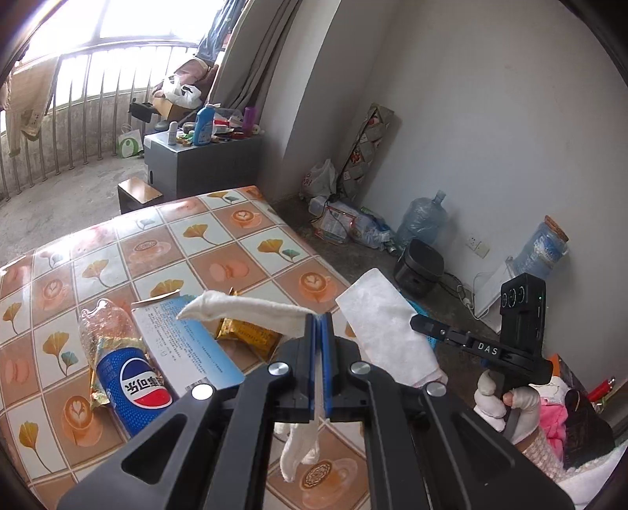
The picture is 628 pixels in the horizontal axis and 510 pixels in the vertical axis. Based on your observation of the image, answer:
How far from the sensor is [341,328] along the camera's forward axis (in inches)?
13.38

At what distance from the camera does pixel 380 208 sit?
1691 millimetres

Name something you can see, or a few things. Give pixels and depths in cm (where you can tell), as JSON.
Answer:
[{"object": "yellow snack wrapper", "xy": [248, 333], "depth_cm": 26.2}, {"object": "blue-and-white printed box", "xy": [183, 346], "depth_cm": 20.7}, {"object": "Pepsi bottle", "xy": [128, 377], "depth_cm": 14.0}, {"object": "white cotton glove", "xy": [251, 309]}]

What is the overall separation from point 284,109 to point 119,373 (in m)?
1.389

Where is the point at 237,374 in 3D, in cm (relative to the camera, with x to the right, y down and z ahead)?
(-7.6, 11.0, 21.4)

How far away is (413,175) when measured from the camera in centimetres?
145.2

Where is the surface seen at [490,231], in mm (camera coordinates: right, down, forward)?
(1147, -214, 1269)

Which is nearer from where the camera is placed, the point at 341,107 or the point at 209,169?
the point at 209,169

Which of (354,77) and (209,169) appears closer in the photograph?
(209,169)

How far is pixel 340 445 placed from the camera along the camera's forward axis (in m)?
0.212

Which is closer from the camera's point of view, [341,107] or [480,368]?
[480,368]

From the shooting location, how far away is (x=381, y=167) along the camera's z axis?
1.556 metres

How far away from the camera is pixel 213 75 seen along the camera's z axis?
1057mm

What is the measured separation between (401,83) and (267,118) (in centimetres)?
92.1

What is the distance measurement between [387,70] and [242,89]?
0.970 metres

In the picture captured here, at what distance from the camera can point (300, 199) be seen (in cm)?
159.5

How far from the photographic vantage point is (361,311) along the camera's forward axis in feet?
0.943

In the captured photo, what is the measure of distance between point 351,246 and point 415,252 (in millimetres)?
367
